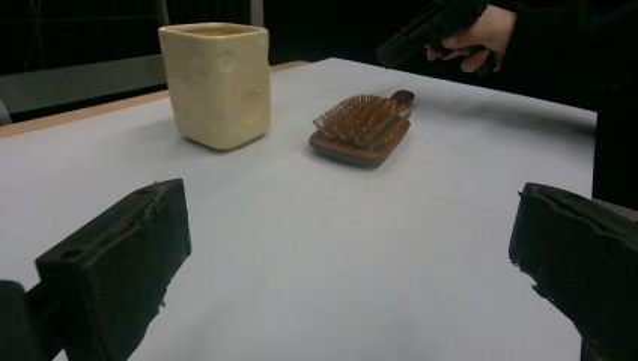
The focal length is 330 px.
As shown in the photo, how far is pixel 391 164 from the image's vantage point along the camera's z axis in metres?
0.331

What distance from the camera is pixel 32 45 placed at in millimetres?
1377

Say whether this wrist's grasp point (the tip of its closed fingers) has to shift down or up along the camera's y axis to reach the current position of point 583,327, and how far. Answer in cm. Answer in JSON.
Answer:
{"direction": "down", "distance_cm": 2.3}

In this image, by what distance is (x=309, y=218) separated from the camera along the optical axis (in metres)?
0.250

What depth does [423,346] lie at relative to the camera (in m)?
0.167

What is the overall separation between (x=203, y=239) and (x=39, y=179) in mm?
173

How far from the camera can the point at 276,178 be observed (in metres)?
0.298

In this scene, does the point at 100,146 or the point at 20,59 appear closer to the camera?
the point at 100,146

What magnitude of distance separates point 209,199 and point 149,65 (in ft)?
5.526

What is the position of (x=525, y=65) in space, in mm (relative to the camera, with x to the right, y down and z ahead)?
(255, -142, 399)

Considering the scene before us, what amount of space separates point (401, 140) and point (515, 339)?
0.733 feet

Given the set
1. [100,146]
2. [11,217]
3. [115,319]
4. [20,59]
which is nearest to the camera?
[115,319]

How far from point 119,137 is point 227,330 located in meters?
0.281

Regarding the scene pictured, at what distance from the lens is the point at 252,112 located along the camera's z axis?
33.3 centimetres

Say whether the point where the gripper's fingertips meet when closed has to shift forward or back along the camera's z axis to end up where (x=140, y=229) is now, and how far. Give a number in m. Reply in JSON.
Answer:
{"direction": "back", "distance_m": 0.045}

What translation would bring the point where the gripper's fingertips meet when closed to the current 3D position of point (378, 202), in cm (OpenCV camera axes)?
(4.0, 1.1, 16.0)

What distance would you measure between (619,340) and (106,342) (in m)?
0.095

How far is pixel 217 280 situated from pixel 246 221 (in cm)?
5.7

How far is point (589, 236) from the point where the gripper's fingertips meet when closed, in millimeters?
66

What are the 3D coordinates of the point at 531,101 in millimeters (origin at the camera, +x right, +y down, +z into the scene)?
(348, -130, 530)

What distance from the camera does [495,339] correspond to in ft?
0.566

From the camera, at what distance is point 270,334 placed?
0.169 m

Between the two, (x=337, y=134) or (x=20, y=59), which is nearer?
(x=337, y=134)

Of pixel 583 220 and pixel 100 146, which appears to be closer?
pixel 583 220

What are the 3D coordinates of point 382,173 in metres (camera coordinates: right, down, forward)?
(0.061, -0.007, 0.314)

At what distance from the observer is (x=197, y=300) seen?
18.5 centimetres

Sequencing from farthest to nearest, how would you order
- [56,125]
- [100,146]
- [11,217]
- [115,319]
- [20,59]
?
[20,59], [56,125], [100,146], [11,217], [115,319]
